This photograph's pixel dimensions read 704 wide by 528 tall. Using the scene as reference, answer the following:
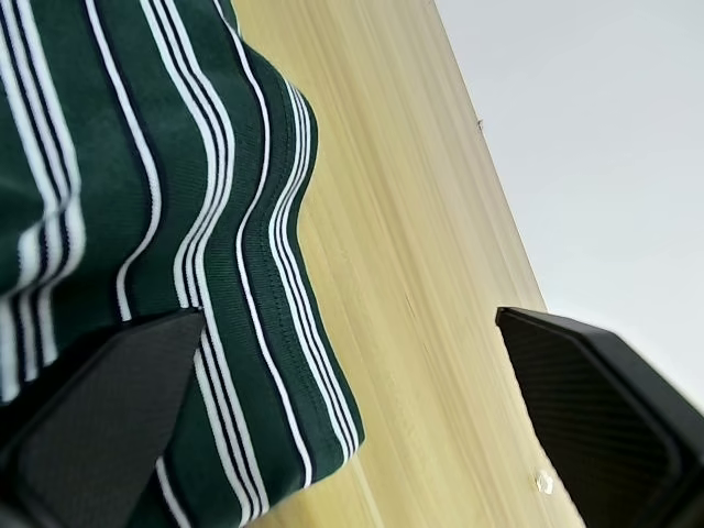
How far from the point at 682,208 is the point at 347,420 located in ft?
2.00

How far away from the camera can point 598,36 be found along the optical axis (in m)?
0.49

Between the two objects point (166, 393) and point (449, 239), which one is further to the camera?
point (449, 239)

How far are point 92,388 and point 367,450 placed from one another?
114mm

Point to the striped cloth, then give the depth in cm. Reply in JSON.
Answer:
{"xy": [165, 188], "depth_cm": 9.7}

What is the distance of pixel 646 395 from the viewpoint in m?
0.05

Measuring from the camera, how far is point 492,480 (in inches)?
9.19

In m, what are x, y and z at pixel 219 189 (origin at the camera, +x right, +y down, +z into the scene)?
(-0.045, -0.033, 0.113)

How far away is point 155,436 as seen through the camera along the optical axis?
2.82 inches

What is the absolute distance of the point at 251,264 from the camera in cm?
12.1

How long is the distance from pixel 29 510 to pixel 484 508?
239 mm

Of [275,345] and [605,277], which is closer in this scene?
[275,345]

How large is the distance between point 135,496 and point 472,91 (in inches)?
27.72

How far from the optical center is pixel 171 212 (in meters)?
0.10

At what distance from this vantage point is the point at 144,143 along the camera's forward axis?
9.5cm

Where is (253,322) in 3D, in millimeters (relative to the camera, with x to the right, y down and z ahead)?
(-34, 12, 114)

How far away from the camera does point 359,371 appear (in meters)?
0.15

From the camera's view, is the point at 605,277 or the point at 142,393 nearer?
the point at 142,393
